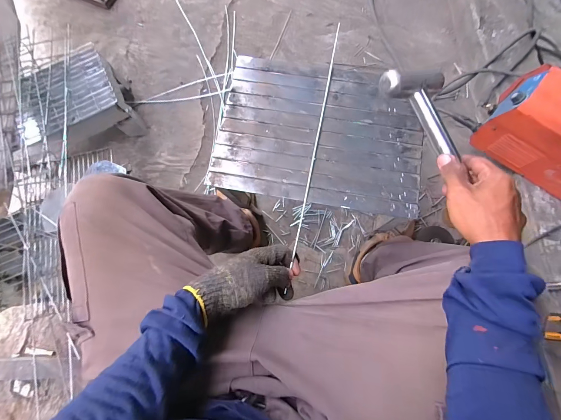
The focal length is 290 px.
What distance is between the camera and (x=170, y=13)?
3.487 feet

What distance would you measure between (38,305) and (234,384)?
1.945ft

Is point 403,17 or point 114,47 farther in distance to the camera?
point 114,47

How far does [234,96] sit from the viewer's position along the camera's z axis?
20.13 inches

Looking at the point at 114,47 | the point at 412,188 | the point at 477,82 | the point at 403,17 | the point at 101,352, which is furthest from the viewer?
the point at 114,47

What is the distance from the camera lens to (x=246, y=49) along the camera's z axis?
995 millimetres

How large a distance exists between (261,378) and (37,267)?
0.641 metres

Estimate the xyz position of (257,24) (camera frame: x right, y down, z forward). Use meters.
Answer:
(-0.078, -0.672, 1.013)

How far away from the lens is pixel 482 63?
0.776m

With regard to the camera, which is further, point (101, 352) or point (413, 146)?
point (413, 146)

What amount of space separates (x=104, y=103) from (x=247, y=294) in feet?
2.443

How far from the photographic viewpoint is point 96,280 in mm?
397

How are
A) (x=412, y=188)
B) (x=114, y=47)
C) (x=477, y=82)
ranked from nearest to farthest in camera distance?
(x=412, y=188) → (x=477, y=82) → (x=114, y=47)

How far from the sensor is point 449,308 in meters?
0.316

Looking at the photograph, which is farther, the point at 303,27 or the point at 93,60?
the point at 303,27

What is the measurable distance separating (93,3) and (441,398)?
153.5 cm

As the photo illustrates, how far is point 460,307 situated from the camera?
0.303 meters

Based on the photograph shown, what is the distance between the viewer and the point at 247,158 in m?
0.490

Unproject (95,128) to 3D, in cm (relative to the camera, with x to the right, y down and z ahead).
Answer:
(-60.5, -27.3, 97.6)

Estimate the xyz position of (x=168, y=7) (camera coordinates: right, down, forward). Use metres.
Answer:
(-0.414, -0.763, 1.069)

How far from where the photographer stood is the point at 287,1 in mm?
1011

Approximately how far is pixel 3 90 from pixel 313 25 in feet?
3.100

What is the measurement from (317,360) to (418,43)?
1014 millimetres
